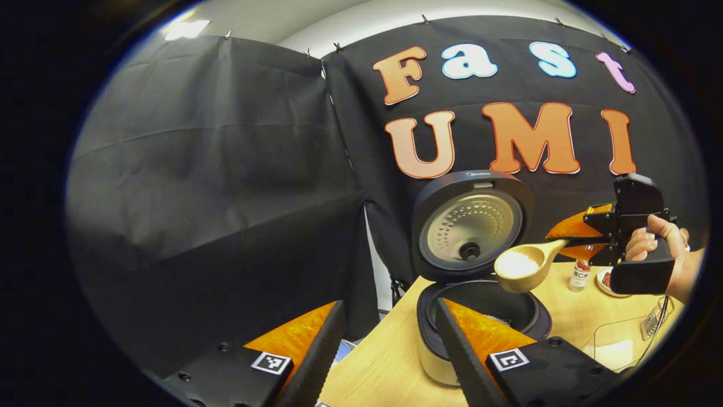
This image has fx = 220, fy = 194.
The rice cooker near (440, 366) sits 22 cm from the camera.
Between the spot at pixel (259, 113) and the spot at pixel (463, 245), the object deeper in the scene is the spot at pixel (259, 113).
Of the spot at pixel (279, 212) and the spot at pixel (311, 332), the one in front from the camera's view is the spot at pixel (311, 332).
